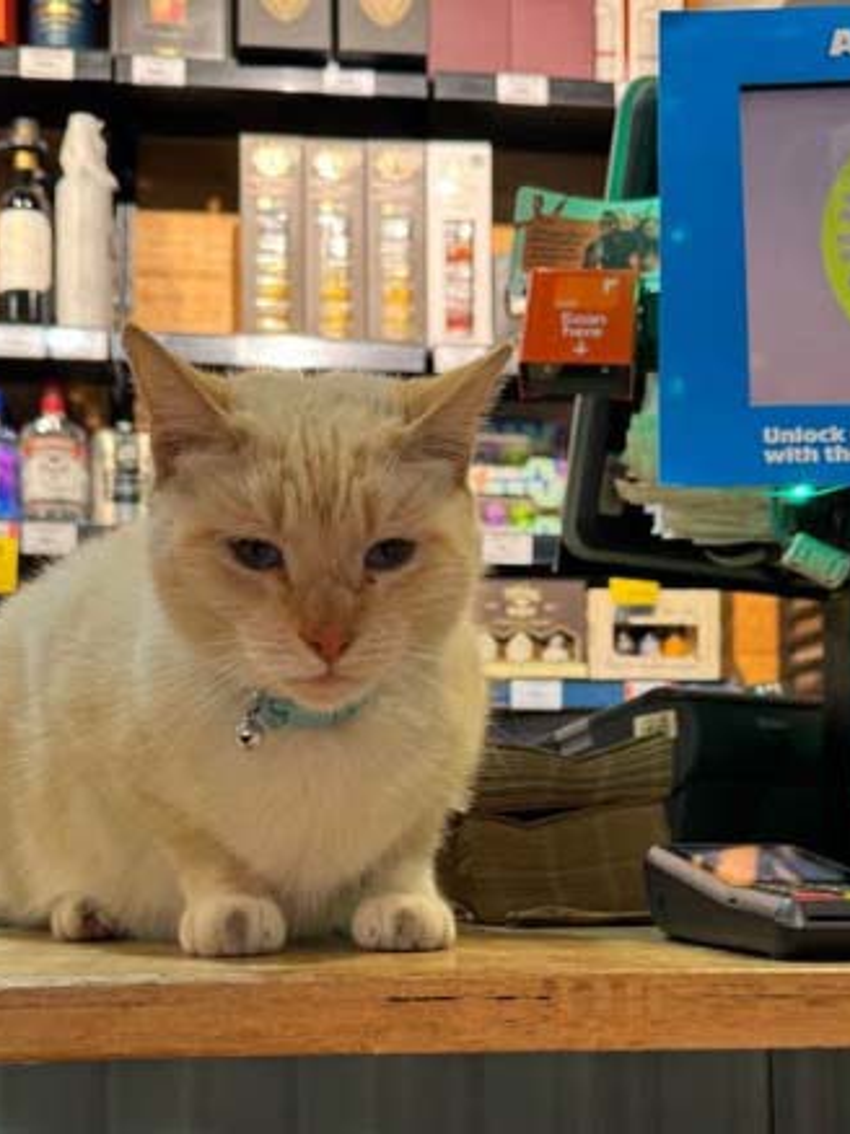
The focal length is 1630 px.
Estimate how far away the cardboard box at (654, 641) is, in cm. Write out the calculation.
Edge pixels: (587, 635), (722, 635)
Real size ≈ 26.8 cm
Size in pixels = 722 − 587 = 135 px
Distance = focal length × real size / size in pixels = 1630 × 26.8 / 135 = 323.6 cm
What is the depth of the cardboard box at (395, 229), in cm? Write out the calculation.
Edge pixels: (395, 140), (395, 342)
Real size ≈ 40.3 cm
Size in pixels = 342 − 140 = 202 px
Distance = focal length × real size / size in pixels = 1630 × 40.3 / 202 = 325.2 cm
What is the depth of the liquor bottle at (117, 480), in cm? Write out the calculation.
Edge pixels: (118, 419), (118, 525)
Real size ≈ 20.5 cm
Size in pixels = 525 − 419 = 106 px
Distance = focal length × real size / size in pixels = 1630 × 20.5 / 106 = 315.2 cm
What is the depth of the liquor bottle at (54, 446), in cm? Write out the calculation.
Edge pixels: (54, 385), (53, 521)
Real size ≈ 26.0 cm
Size in pixels = √((54 − 53)² + (521 − 385)²) = 136 px
Distance = focal length × real size / size in pixels = 1630 × 26.0 / 136 = 311.6 cm
